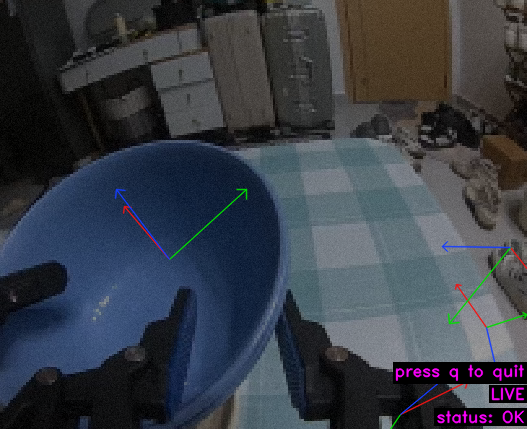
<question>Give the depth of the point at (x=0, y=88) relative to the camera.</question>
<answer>1.462 meters</answer>
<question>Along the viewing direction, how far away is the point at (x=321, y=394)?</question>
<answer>0.067 meters</answer>
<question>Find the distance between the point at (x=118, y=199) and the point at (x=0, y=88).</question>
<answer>2.488 meters</answer>
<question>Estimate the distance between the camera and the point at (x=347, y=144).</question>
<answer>0.637 meters</answer>
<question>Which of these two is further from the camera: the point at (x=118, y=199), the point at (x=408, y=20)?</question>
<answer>the point at (x=408, y=20)</answer>
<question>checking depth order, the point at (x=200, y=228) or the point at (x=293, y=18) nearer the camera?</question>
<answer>the point at (x=200, y=228)</answer>
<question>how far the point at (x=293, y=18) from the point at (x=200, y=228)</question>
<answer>1.710 meters</answer>
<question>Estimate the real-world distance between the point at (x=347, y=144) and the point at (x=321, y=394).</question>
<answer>0.630 meters</answer>
